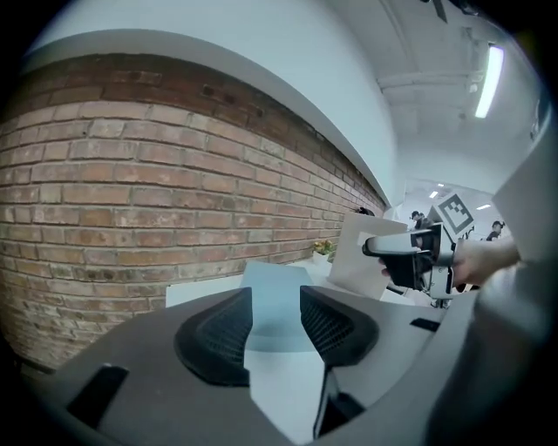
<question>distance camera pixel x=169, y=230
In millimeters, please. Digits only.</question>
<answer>320</answer>
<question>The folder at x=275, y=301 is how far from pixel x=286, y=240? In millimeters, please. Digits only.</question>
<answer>342</answer>
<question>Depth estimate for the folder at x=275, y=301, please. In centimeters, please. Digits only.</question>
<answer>30.6</answer>
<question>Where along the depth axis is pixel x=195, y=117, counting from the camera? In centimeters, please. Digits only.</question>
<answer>28.5</answer>
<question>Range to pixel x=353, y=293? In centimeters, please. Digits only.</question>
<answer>46.5</answer>
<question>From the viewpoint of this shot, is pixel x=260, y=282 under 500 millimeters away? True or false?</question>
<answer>true</answer>
